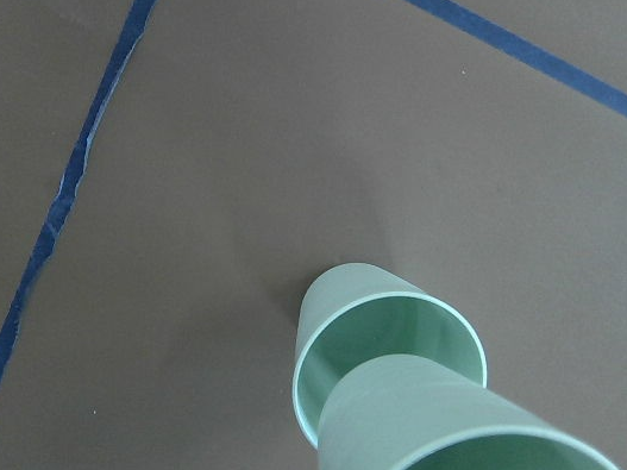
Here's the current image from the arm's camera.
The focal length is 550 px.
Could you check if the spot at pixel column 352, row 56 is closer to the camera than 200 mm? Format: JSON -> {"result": false}
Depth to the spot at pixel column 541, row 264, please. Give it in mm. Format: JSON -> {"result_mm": 305}
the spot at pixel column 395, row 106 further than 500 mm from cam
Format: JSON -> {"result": false}
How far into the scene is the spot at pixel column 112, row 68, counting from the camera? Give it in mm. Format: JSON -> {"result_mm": 261}
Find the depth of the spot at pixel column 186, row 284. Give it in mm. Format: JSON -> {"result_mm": 287}
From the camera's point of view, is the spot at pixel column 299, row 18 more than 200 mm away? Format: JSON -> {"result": true}
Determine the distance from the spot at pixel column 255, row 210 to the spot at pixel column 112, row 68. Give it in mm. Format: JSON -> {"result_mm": 98}
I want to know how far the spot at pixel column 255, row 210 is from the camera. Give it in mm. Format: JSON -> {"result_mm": 282}
